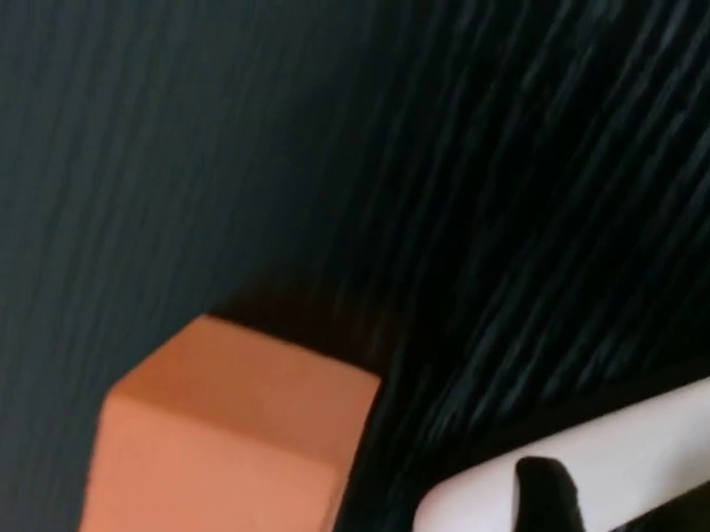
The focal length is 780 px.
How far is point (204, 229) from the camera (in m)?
0.147
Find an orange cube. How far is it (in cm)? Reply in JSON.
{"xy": [226, 441], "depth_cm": 11.6}
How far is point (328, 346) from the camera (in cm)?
15.0
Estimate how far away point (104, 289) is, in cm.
15.5
